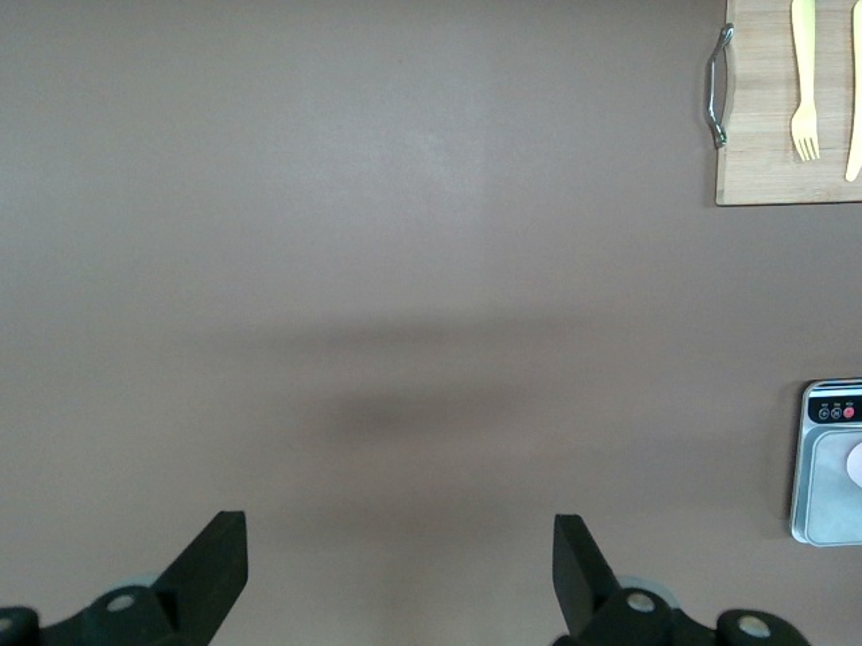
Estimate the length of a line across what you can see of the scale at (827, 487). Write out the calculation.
Actual size: about 19.7 cm
Opposite edges: (826, 381), (826, 545)
Size in pixels = 545 - 381 = 164 px
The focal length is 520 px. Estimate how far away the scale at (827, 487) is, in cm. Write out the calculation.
Depth = focal length * actual size / size in pixels = 520 * 19.7 / 164 = 62.5 cm
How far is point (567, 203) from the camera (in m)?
0.555
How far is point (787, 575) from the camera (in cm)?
64.9
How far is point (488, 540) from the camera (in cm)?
62.5
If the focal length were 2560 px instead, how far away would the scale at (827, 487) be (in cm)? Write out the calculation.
Depth = focal length * actual size / size in pixels = 2560 * 19.7 / 164 = 307.5 cm
